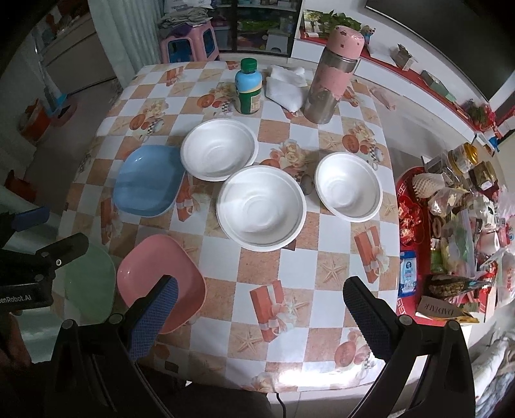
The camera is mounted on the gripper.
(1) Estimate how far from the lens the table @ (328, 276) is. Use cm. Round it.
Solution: about 30 centimetres
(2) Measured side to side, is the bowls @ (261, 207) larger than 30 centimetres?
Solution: nope
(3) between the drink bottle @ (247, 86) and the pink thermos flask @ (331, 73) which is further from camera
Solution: the drink bottle
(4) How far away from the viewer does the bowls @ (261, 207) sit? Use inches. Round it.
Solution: about 13 inches
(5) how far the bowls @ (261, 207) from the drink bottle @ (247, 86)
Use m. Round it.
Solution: about 0.23 metres
